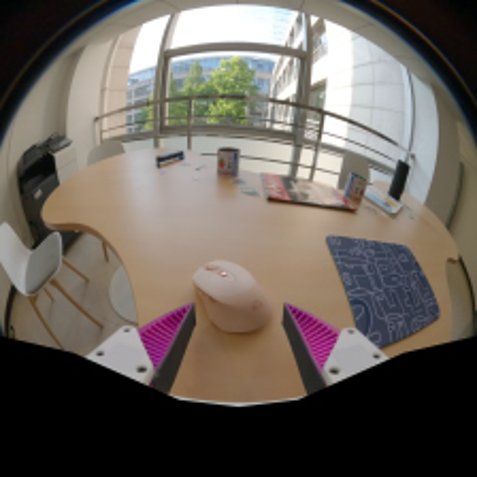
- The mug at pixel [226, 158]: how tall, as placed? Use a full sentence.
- The mug at pixel [226, 158] rises 8.2 cm from the table.
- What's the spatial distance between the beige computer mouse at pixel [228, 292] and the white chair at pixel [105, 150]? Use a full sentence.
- A straight line from the beige computer mouse at pixel [228, 292] to the white chair at pixel [105, 150] would be 162.1 cm long.
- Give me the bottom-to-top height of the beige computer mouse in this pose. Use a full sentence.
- In this pose, the height of the beige computer mouse is 4.2 cm.
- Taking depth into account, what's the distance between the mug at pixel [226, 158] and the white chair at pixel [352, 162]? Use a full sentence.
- The estimated distance from the white chair at pixel [352, 162] to the mug at pixel [226, 158] is 133.0 cm.
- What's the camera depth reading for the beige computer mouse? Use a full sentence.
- The beige computer mouse has a depth from the camera of 19.3 cm.
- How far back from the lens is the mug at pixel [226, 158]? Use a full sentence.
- From the viewpoint of this photo, the mug at pixel [226, 158] is 53.6 cm away.
